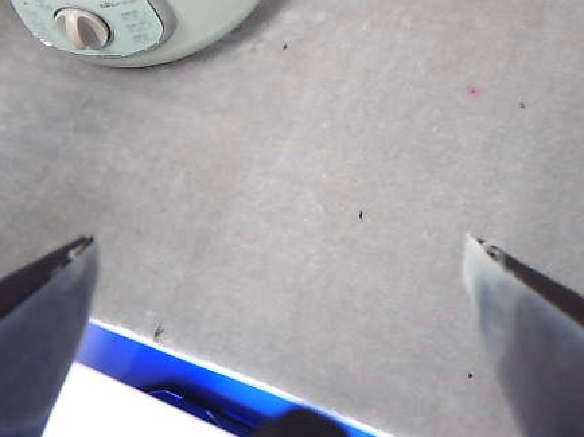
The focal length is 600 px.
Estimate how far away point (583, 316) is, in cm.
9.7
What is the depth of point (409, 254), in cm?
41.4
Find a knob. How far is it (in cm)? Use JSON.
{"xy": [84, 28], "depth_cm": 43.6}
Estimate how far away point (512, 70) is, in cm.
46.7
